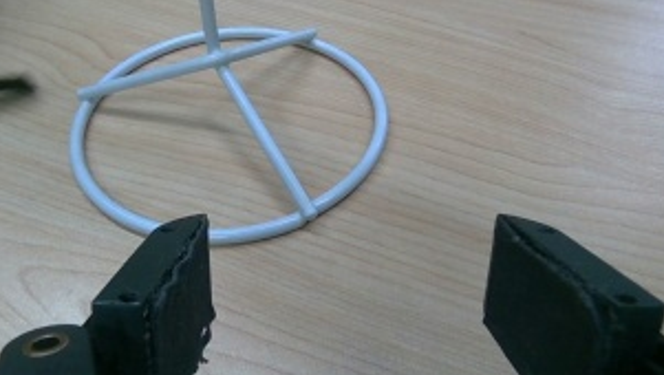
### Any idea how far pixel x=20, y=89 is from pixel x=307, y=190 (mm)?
153 millimetres.

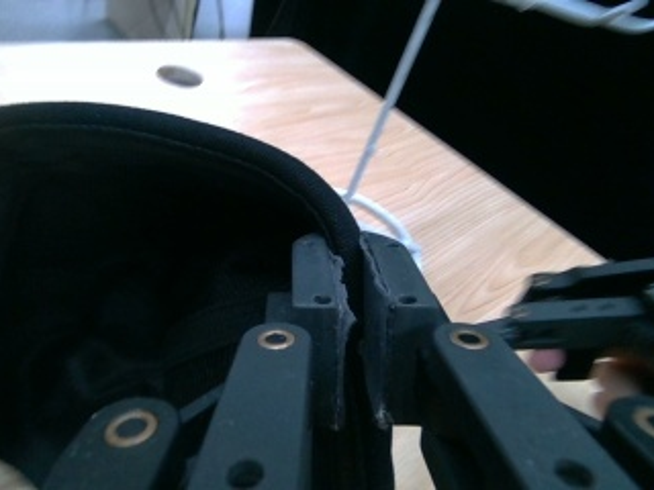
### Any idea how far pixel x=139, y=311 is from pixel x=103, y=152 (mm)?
88 millimetres.

